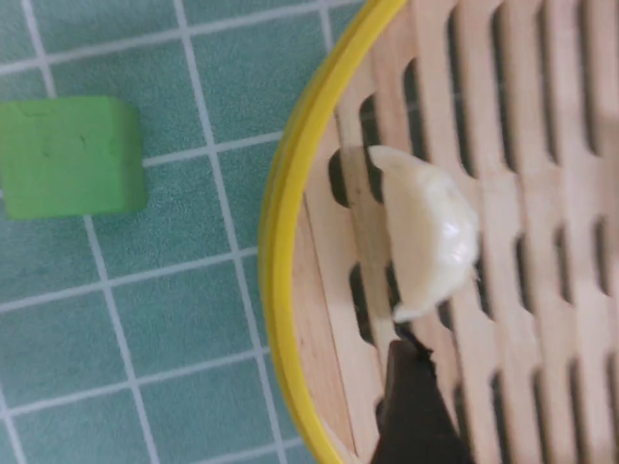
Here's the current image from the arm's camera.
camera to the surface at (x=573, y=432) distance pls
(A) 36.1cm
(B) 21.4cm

(B)

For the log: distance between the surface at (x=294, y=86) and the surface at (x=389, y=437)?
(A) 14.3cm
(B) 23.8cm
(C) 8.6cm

(A)

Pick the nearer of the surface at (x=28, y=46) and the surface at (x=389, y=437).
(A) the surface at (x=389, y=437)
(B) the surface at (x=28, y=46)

(A)

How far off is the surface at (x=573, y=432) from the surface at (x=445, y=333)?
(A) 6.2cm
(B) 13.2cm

(A)

